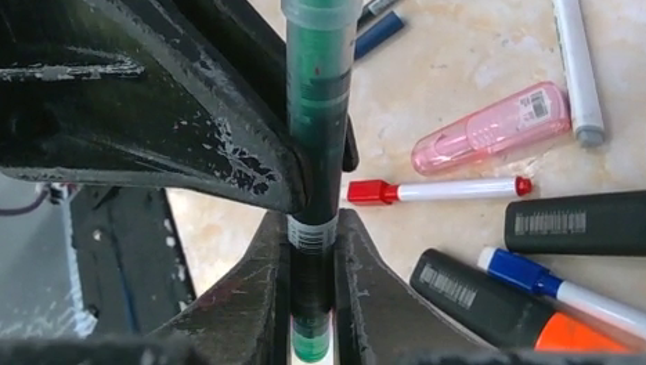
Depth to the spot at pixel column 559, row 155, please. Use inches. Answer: Approx. 11.0 in
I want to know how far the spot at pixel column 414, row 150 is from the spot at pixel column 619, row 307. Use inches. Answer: Approx. 5.1 in
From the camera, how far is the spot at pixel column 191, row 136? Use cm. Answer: Approx. 11.1 cm
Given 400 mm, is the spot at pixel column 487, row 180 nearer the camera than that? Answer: Yes
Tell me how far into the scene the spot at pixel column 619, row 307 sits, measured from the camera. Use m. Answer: Approx. 0.238 m
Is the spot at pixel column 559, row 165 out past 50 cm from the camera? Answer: No
